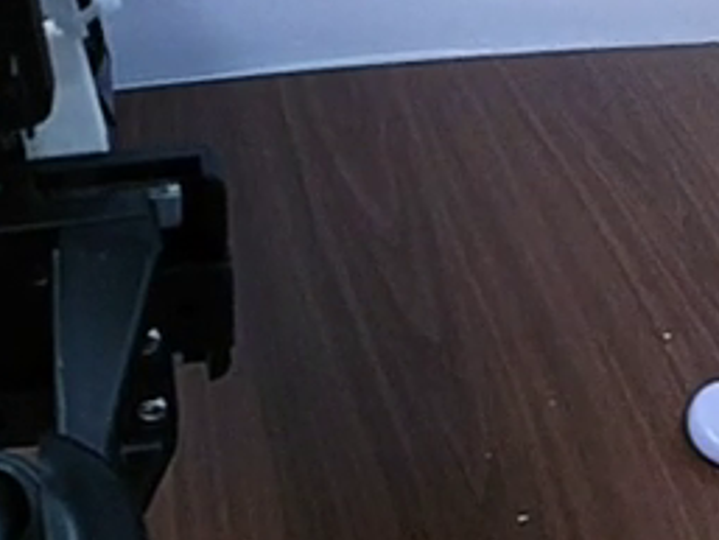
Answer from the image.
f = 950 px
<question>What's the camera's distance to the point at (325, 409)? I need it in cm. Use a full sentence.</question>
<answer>The distance between the lens and the point at (325, 409) is 48.1 cm.</answer>
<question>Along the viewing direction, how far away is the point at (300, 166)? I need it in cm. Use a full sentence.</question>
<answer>The z-distance from the camera to the point at (300, 166) is 60.5 cm.</answer>
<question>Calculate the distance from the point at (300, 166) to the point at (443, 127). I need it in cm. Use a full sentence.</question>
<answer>Measured point to point, the point at (300, 166) and the point at (443, 127) are 10.7 cm apart.</answer>
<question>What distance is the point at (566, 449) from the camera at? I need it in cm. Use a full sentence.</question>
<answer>The range from the camera to the point at (566, 449) is 47.6 cm.</answer>
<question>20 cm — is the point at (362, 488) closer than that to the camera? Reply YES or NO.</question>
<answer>NO</answer>
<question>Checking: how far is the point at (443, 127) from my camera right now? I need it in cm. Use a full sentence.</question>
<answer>Seen from the camera, the point at (443, 127) lies at a depth of 64.3 cm.</answer>
